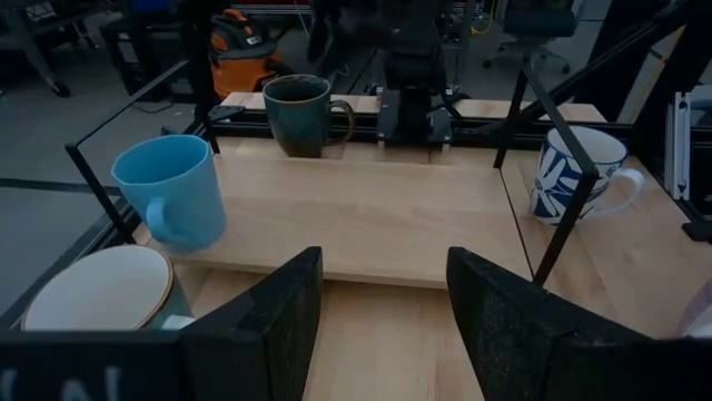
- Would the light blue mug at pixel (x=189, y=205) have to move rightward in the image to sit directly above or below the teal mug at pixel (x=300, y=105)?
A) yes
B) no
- A) yes
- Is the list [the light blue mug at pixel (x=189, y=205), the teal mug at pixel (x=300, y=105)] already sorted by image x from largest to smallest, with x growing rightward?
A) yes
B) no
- B) no
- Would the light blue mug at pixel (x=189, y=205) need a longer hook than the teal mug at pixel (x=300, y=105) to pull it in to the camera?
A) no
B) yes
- A) no
